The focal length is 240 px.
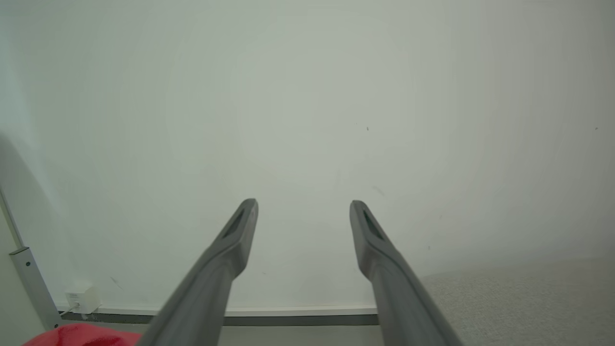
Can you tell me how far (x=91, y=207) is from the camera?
73.3cm

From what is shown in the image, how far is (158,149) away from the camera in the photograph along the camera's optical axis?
2.150 feet

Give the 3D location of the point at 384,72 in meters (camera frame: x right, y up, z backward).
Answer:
(0.186, 0.278, -0.541)

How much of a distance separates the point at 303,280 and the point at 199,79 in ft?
2.08

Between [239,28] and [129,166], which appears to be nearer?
[239,28]

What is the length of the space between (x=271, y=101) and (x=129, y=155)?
0.45m

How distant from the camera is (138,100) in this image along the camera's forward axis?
24.56 inches

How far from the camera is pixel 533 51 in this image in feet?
1.60

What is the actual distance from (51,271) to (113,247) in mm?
330

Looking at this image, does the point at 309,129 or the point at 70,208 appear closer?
the point at 309,129

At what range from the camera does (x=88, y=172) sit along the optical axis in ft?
2.30

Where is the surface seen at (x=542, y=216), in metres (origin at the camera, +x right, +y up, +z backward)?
(0.626, -0.066, -0.586)

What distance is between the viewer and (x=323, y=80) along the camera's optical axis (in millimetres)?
560

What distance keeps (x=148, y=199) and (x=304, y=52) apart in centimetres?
60.7

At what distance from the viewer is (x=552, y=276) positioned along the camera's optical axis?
0.33 metres

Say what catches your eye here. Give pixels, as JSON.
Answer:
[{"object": "red clothing", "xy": [82, 335]}]

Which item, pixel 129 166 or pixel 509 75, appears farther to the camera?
pixel 129 166

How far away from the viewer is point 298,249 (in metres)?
0.69
